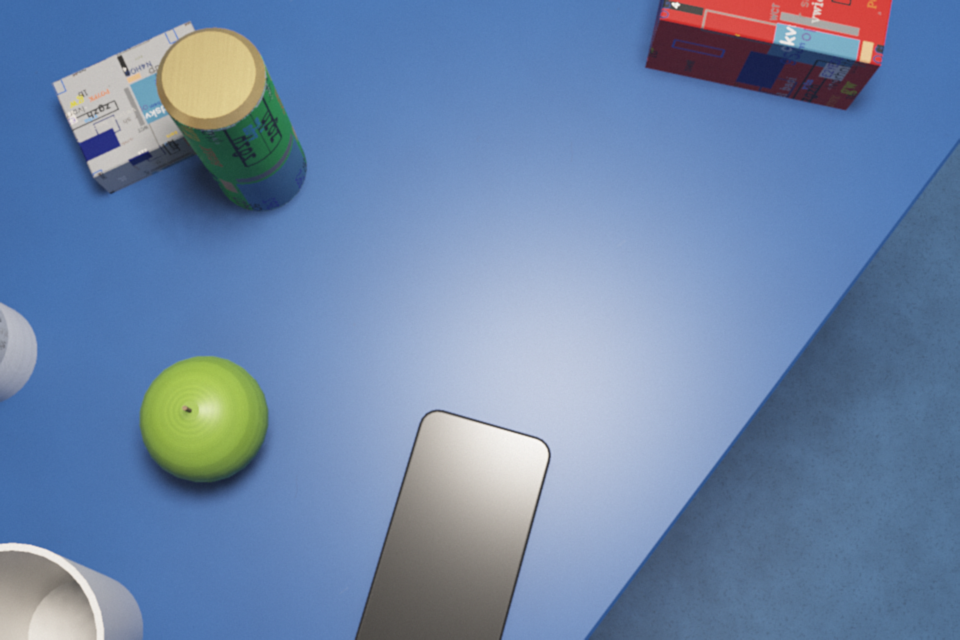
(1) How far from the camera would you say point (556, 322) is? No need to be exact.
Solution: It's about 65 cm away.
(2) Estimate the distance between the camera and point (615, 363). No need to be exact.
Solution: 65 cm or so.
(3) When you look at this picture and think about how far things are from the camera, which would you say is nearer, the can at (232, 117) or the box at (124, 114)?
Solution: The can is closer to the camera.
(4) need distance the can at (232, 117) to the box at (124, 114)
No need to be exact.
Solution: Looks like 14 cm.
